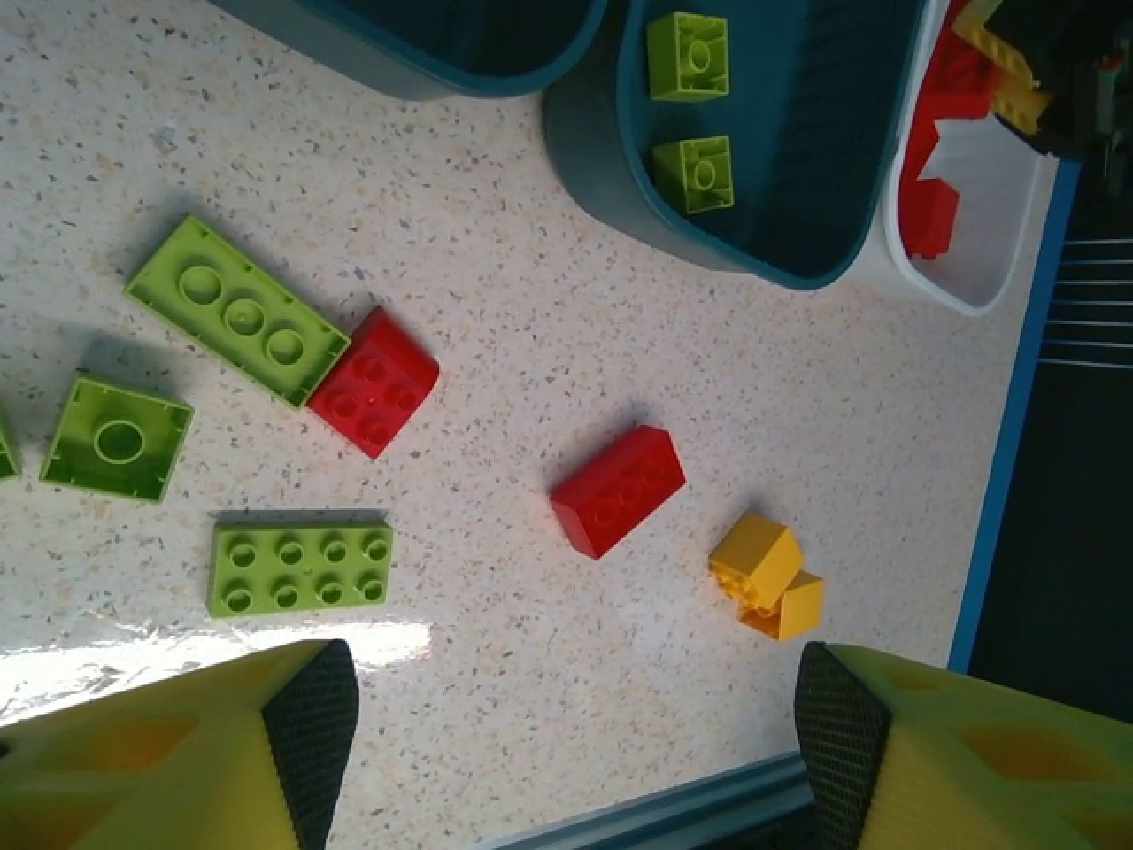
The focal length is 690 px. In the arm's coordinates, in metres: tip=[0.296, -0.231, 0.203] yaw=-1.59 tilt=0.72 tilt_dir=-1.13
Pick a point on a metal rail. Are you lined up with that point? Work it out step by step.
Metal rail: at (673, 817)
Going straight down, the gripper lands at: (244, 447)
Offset right in the picture ≈ 0.224 m
Offset up in the picture ≈ -0.259 m
Picture right, in the arm's axes = (cos(yaw), sin(yaw)) = (cos(-1.59), sin(-1.59)) = (-0.019, -1.000)
Picture up, in the arm's axes = (-sin(yaw), cos(yaw)) = (1.000, -0.019)
Move = offset right × picture right + offset up × picture up = 0.224 × (-0.019, -1.000) + (-0.259) × (1.000, -0.019) = (-0.263, -0.219) m
Target = tip + move = (0.296, -0.231) + (-0.263, -0.219) = (0.033, -0.450) m
Distance to move = √((-0.263)² + (-0.219)²) = 0.342 m
Lined up (within 0.02 m)? 0.342 ≥ 0.02, so no
